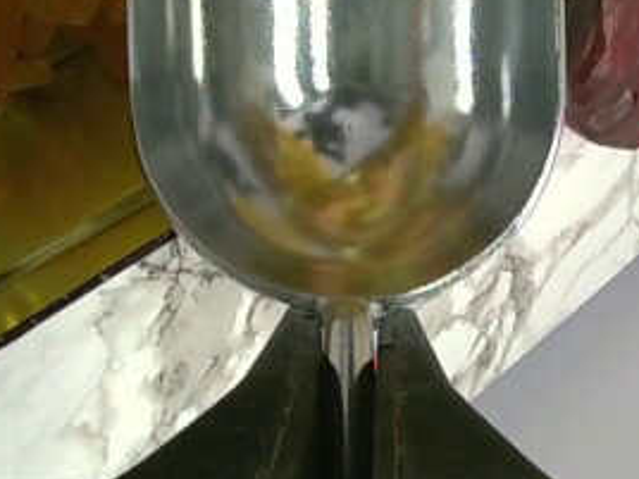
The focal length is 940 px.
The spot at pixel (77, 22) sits 6 inches from the camera.
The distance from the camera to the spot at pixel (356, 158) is 5 inches.
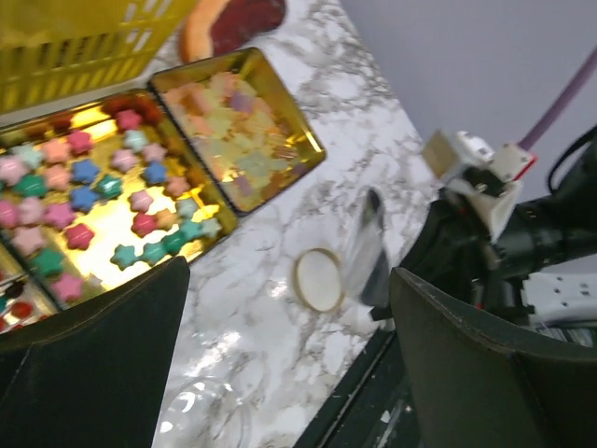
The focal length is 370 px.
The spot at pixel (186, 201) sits 15 inches from the camera.
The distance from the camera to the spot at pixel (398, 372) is 21 inches.
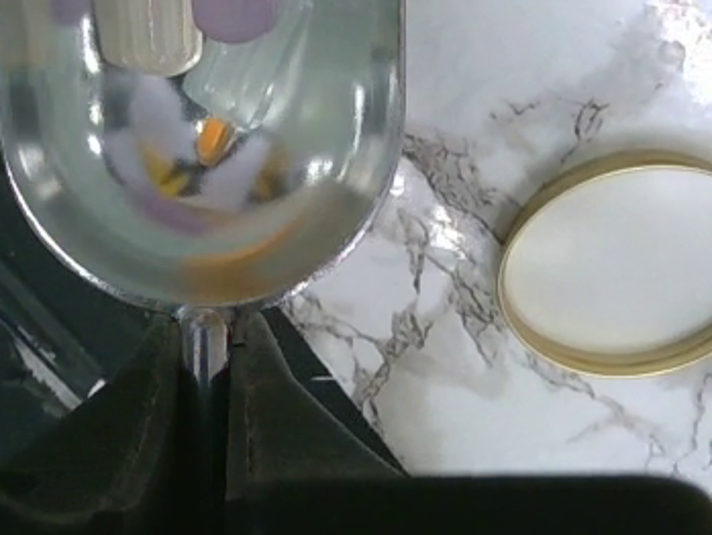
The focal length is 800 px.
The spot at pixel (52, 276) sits 12 inches from the camera.
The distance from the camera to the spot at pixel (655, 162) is 10 inches.
